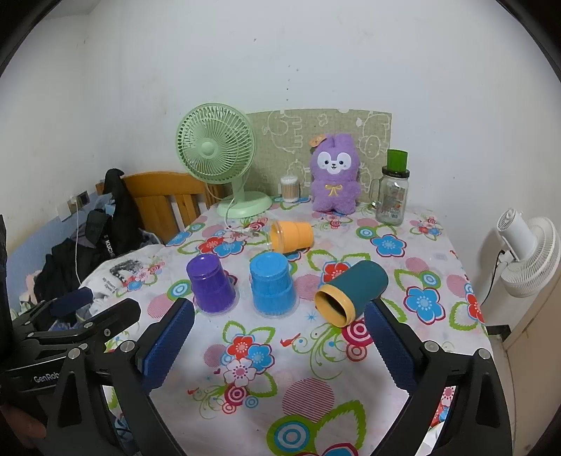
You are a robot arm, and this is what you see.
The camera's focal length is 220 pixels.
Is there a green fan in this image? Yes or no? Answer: Yes
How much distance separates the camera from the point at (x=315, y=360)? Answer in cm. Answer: 24.2 centimetres
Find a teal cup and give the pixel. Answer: (x=352, y=293)
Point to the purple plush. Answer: (x=335, y=175)
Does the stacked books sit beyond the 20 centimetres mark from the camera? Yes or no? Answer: I can't see the stacked books here.
